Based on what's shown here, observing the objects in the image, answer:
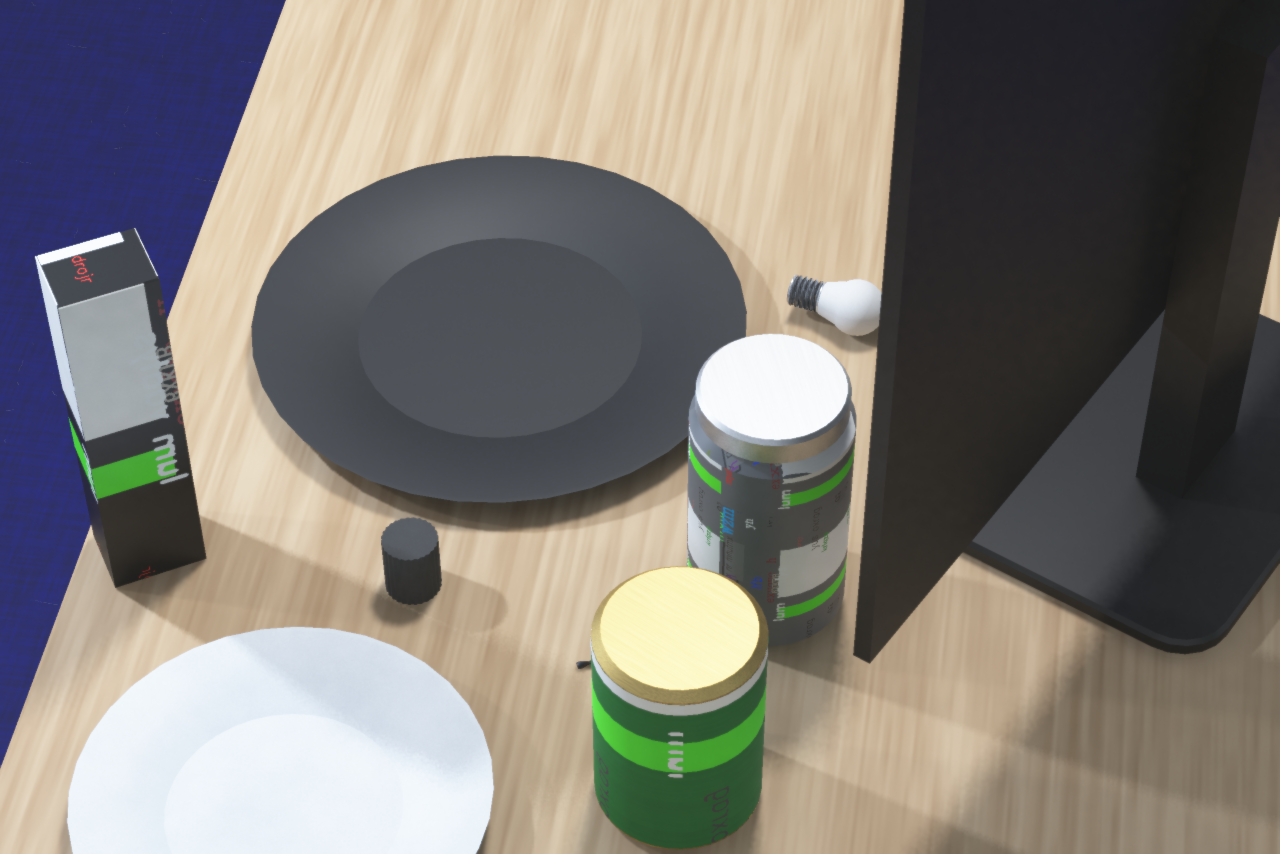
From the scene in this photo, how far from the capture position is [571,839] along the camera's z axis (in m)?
1.278

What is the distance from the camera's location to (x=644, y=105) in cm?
161.7

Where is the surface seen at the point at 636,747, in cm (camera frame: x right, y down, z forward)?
(-0.1, 13.4, 122.4)

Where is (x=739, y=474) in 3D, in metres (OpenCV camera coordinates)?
(0.043, 0.020, 1.265)

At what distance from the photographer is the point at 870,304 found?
4.832 feet

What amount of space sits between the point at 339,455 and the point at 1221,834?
0.452 m

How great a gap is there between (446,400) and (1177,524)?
362mm

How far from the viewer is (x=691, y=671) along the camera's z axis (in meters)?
1.201

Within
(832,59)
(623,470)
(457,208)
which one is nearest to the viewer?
(623,470)

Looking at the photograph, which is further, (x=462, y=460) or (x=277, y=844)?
(x=462, y=460)

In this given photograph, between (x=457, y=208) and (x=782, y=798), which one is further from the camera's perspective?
(x=457, y=208)

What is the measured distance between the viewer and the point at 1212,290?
1304 millimetres

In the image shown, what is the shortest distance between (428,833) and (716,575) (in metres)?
0.170

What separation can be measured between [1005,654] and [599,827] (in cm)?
20.9

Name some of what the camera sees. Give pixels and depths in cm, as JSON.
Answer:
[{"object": "box", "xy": [123, 404], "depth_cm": 129.8}, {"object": "jar", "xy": [773, 478], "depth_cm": 126.2}]

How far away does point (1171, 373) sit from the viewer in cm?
135.2

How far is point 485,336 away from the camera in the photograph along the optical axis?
148.7 cm

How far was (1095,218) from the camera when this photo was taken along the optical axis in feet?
3.911
